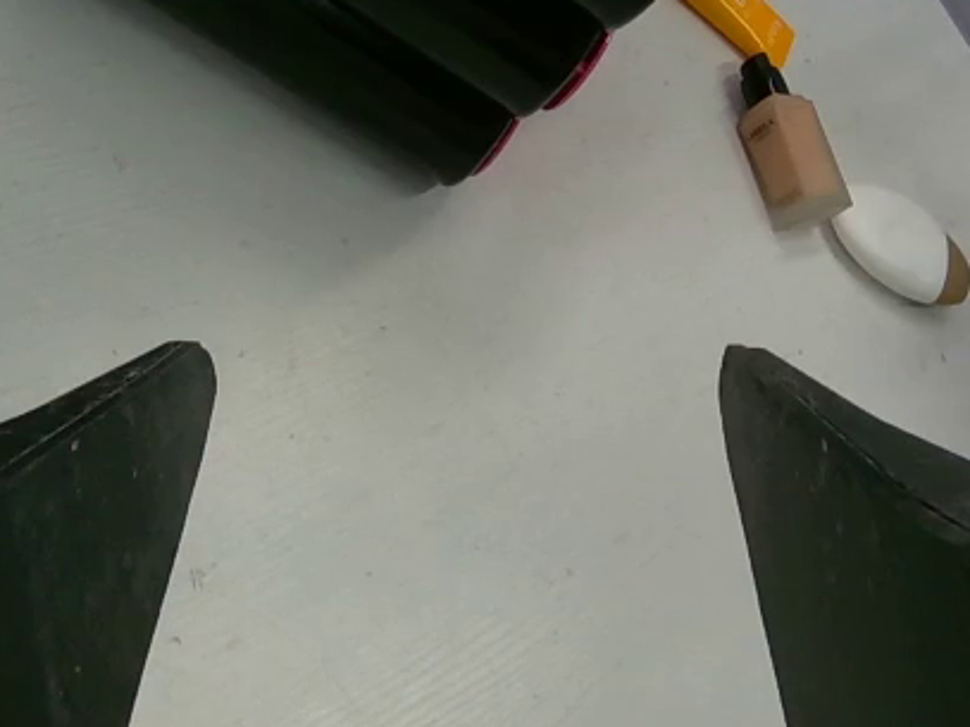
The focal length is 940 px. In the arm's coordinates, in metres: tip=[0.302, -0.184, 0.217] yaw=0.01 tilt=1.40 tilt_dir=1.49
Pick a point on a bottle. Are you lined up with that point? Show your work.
Bottle: pixel (785, 139)
Going straight down, the gripper lands at: (185, 566)
Error right in the picture: about 0.266 m
Error up in the picture: about 0.237 m
Picture right, in the arm's axes = (cos(yaw), sin(yaw)) = (cos(0.01), sin(0.01)) = (1.000, 0.010)
Picture up, in the arm's axes = (-sin(yaw), cos(yaw)) = (-0.010, 1.000)
Move = error right * picture right + error up * picture up = 0.266 * (1.000, 0.010) + 0.237 * (-0.010, 1.000) = (0.264, 0.240) m
Goal = tip + move = (0.302, -0.184) + (0.264, 0.240) = (0.566, 0.056) m
Distance to move = sqrt(0.264^2 + 0.240^2) = 0.357 m
Lined up (within 0.02 m)? 0.357 >= 0.02, so no
